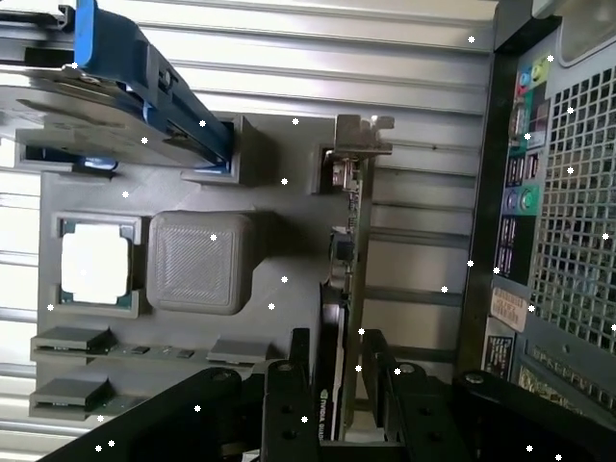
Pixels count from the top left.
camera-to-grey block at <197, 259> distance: 10.6 cm
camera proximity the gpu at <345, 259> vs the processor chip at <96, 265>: the gpu
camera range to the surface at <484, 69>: 24.4 cm
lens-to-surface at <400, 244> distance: 25.3 cm
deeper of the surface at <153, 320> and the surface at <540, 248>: the surface at <153, 320>
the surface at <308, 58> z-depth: 24.7 cm
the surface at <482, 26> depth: 24.2 cm
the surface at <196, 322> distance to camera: 24.9 cm
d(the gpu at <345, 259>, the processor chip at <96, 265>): 16.2 cm
